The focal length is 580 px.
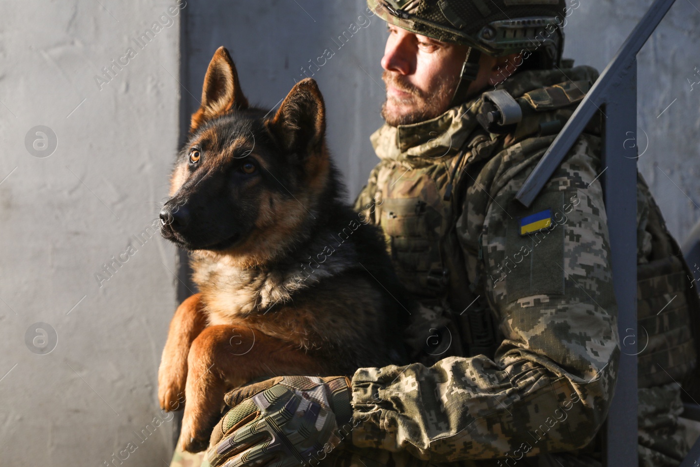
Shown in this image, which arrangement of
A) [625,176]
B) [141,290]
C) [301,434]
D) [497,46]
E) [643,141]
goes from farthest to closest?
1. [643,141]
2. [141,290]
3. [497,46]
4. [625,176]
5. [301,434]

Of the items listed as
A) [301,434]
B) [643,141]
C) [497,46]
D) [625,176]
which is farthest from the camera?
[643,141]

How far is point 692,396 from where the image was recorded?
9.27ft

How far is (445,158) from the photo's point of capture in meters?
2.76

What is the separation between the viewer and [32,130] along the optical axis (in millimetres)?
3377

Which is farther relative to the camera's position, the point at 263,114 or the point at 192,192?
the point at 263,114

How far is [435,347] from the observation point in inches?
101

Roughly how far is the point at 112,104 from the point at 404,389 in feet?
8.31

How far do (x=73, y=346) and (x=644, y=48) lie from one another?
14.1 ft

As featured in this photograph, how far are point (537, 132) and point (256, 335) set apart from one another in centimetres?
142

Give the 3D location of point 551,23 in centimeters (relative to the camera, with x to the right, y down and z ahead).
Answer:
(94, -98, 275)

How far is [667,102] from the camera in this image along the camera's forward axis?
424 centimetres

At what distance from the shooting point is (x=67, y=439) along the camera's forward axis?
132 inches

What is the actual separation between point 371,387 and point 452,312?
28.2 inches

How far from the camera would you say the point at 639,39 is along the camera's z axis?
2.23 metres

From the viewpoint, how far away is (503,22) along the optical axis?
8.60ft

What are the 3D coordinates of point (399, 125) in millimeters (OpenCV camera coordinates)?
(244, -530, 2880)

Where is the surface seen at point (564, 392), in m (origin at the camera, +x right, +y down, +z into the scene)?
(0.69, 0.51, 1.89)

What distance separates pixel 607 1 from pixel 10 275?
428cm

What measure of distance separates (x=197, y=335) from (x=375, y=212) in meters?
1.12

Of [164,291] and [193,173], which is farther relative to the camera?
[164,291]

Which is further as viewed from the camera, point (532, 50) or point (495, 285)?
point (532, 50)

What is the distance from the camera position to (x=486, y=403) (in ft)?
6.23
